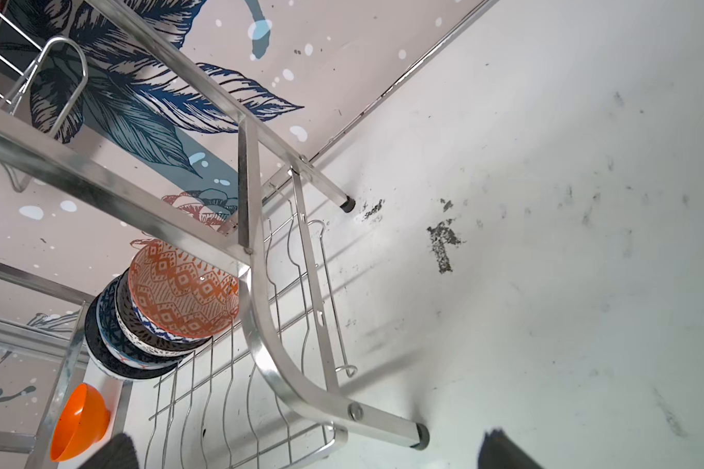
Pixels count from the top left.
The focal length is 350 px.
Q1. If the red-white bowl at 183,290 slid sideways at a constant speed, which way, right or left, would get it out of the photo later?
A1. right

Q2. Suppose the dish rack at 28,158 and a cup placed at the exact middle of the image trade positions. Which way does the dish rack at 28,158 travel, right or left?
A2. right

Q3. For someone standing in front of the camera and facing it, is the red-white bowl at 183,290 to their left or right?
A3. right

